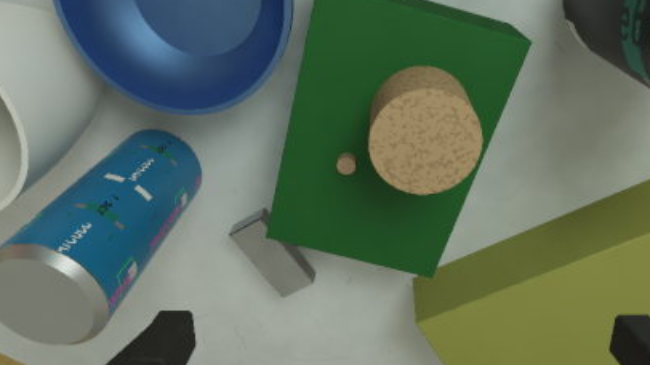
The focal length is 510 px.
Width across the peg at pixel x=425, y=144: 4.8 cm
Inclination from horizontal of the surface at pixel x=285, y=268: 1°
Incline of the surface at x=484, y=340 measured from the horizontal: 0°
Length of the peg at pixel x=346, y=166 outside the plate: 0.6 cm
